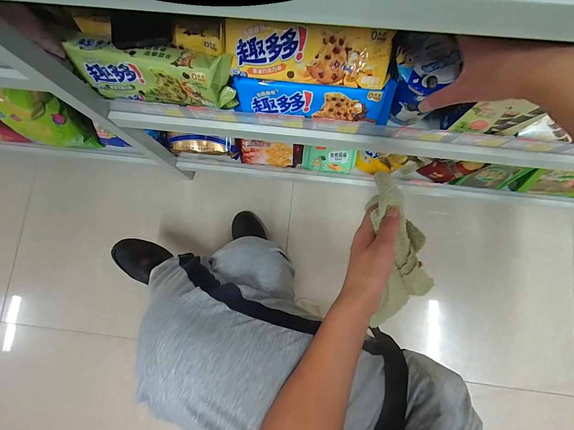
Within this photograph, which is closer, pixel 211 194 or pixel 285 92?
pixel 285 92

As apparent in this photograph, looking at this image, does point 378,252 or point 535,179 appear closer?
point 378,252

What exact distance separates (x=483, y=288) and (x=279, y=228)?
0.61 metres

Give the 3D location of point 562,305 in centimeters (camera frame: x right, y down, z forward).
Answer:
(76.9, 25.2, 77.4)

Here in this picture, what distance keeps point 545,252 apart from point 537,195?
22.8cm

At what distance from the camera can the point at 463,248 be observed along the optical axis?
79.6 centimetres

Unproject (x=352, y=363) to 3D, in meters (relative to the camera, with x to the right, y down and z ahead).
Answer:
(0.060, 0.135, 0.253)

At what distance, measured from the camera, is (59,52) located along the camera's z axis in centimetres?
36.5

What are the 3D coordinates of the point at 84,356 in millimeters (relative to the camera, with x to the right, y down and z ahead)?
(-644, 452, 884)

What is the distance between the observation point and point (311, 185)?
83.0 centimetres

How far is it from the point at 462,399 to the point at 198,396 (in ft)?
0.95

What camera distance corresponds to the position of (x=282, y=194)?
33.46 inches

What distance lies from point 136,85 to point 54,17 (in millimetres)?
112

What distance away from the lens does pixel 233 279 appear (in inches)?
13.11

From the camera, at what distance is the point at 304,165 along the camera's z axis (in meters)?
0.70

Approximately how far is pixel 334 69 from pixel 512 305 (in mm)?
841

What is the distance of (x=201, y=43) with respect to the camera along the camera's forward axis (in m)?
0.36

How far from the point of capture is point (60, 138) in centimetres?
65.3

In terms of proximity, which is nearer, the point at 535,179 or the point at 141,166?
the point at 535,179

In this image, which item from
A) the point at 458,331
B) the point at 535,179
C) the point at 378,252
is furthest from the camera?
the point at 458,331

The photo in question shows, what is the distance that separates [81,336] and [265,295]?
866 mm

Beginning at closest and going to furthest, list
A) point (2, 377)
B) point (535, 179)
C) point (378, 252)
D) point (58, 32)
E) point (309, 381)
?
1. point (309, 381)
2. point (378, 252)
3. point (58, 32)
4. point (535, 179)
5. point (2, 377)

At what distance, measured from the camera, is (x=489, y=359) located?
0.77 meters
